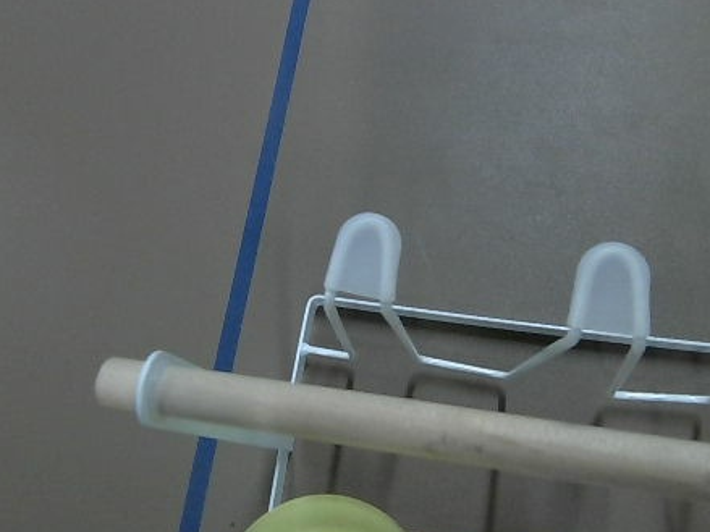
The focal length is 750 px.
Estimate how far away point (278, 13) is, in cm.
43.2
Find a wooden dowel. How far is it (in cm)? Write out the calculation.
Pixel: (377, 422)
Endpoints: (508, 471), (516, 416)
Size in the image = √((516 − 508)² + (471 − 416)²) = 56 px
True size ≈ 1.3 cm
Distance = focal length × true size ÷ size in the image = 750 × 1.3 ÷ 56 = 17.4 cm
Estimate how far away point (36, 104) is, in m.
0.44
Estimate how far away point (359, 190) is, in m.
0.39
